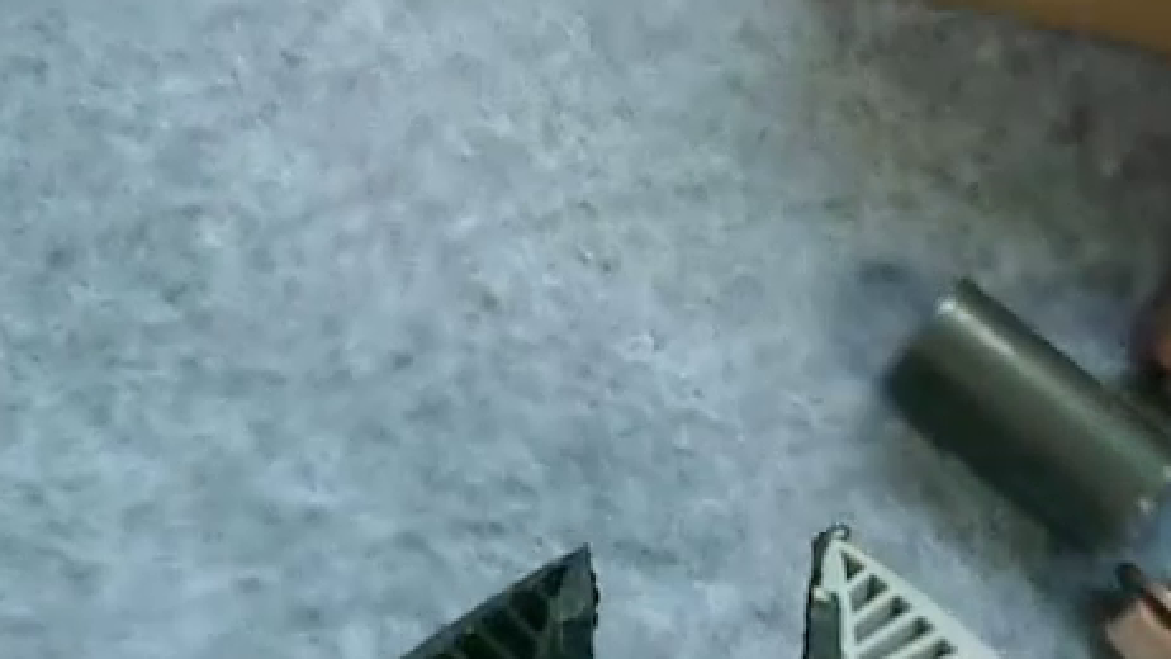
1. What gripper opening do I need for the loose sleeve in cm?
About 1.8 cm
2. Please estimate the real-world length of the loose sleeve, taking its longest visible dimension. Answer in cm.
About 3.3 cm
